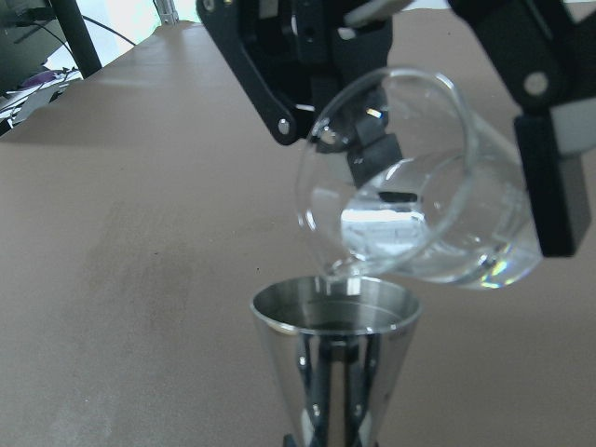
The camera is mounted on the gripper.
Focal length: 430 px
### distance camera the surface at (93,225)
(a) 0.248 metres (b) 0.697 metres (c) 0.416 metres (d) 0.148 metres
c

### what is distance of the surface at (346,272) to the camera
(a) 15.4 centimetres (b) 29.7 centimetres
a

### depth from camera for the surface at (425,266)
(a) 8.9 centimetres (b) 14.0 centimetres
b

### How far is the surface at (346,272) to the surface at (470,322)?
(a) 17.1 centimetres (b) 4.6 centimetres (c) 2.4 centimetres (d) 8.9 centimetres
a

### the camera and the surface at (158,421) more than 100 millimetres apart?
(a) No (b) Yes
b

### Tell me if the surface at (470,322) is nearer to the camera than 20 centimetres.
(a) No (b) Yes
a

